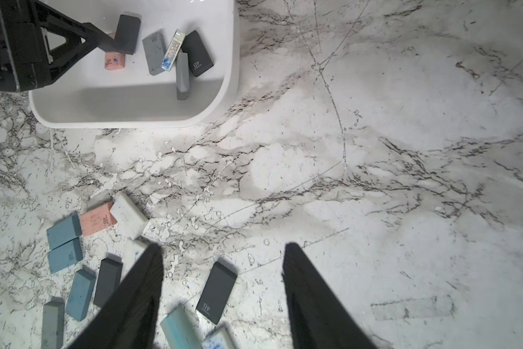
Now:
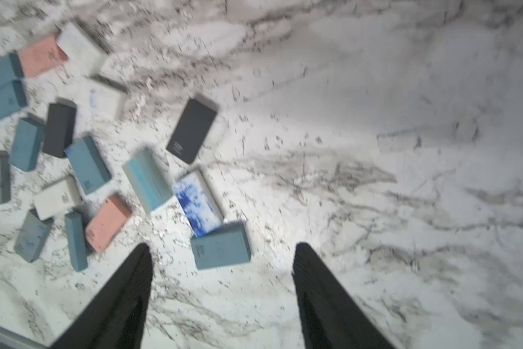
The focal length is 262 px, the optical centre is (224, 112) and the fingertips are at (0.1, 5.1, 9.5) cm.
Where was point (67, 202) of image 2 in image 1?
out of view
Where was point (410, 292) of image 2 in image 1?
out of view
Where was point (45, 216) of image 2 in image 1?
out of view
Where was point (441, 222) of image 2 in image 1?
out of view
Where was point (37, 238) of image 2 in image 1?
out of view
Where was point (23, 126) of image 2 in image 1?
[78, 279]
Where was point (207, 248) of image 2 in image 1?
out of view
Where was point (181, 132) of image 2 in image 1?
[208, 292]
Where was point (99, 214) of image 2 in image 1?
out of view
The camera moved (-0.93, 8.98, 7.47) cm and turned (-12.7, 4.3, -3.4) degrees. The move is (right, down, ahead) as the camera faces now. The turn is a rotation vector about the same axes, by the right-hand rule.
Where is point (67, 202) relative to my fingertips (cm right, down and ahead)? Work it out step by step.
Match in image 1: out of view, so can't triangulate
Estimated depth: about 24.3 cm
Right of the camera: about -14.5 cm
Down from the camera: about 7.8 cm
From the fingertips = (right, down, depth) - fingertips = (-14.5, 7.8, 24.3) - (0.1, 5.1, 9.5) = (-14.6, 2.7, 14.8) cm
Between the fingers? no
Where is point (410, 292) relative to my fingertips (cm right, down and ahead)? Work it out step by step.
Match in image 1: out of view, so can't triangulate
Estimated depth: about 18.3 cm
Right of the camera: about 13.0 cm
Down from the camera: about 11.7 cm
From the fingertips = (right, down, depth) - fingertips = (13.0, 11.7, 18.3) - (0.1, 5.1, 9.5) = (12.9, 6.6, 8.8) cm
Between the fingers? no
